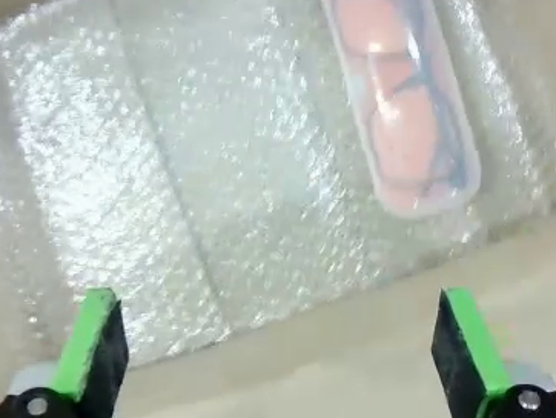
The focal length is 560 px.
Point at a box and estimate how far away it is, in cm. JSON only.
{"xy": [324, 397], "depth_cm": 23.6}
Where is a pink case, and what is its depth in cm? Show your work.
Location: (409, 112)
Endpoints: (349, 93), (450, 65)
Size in the image = sqrt((450 - 349)^2 + (93 - 65)^2) = 105 px
Physical size: about 5.9 cm
Distance = focal length * physical size / size in the image = 560 * 5.9 / 105 = 31.5 cm
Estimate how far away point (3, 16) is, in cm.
30.9
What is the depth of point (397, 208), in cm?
30.3
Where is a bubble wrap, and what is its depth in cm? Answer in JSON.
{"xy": [168, 143], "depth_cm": 32.3}
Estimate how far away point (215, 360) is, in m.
0.289
